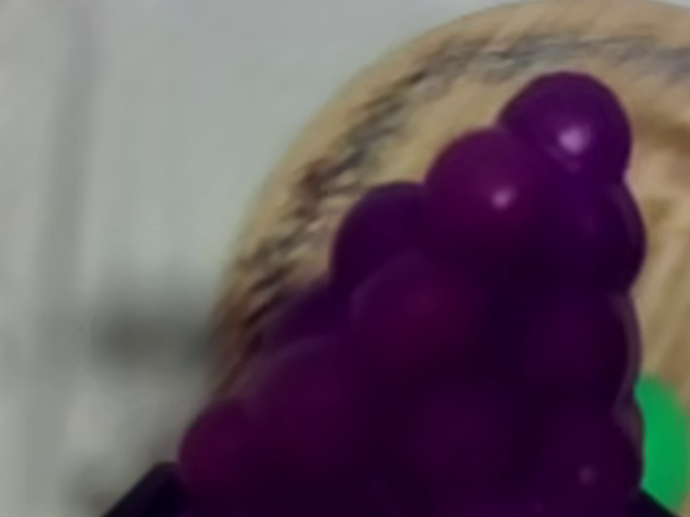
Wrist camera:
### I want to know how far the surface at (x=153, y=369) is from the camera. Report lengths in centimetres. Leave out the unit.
35.1

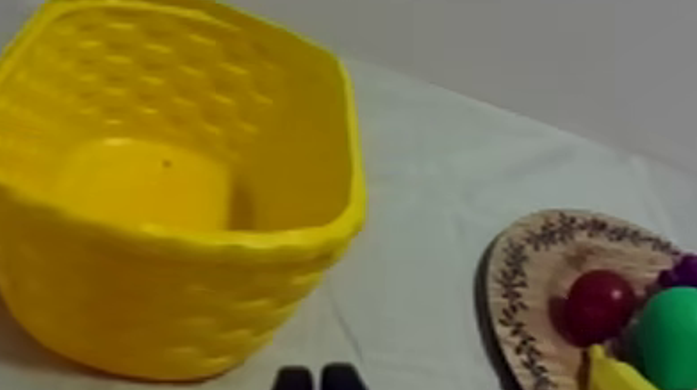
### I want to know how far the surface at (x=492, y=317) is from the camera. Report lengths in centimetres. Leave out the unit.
42.4

